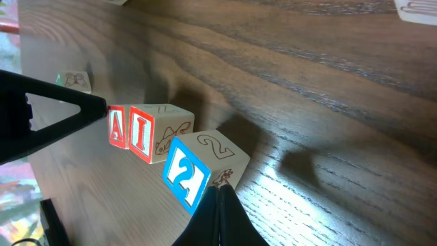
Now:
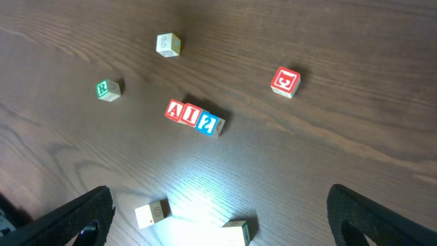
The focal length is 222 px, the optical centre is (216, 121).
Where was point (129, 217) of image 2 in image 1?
out of view
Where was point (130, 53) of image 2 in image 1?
[89, 17]
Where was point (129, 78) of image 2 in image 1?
[94, 61]
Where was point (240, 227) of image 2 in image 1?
out of view
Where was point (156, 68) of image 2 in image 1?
[115, 33]
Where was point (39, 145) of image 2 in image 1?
[57, 157]
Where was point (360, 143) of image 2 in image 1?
out of view
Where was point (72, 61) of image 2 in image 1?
[56, 49]
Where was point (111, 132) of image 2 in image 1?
[93, 148]
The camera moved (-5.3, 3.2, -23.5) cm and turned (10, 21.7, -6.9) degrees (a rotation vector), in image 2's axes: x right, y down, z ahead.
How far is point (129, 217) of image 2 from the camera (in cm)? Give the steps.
Match in image 1: out of view, so can't triangulate
Depth: about 39.4 cm
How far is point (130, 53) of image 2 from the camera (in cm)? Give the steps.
Match in image 1: (89, 17)
Lens distortion: small
With the camera's turn undone = (89, 17) rotated by (-10, -21.7, 6.9) degrees = (-24, 11)
Parallax in x = -24 - 130 = -154 px
Pixels from centre = -24 - 216 = -240 px
Depth = (focal length * move right - pixels from centre * move ahead) / parallax = (222 * (-5.3) - (-240) * (-23.5)) / (-154) = (-1176.6 - 5640) / (-154) = -6816.6 / (-154) = 44.3 cm
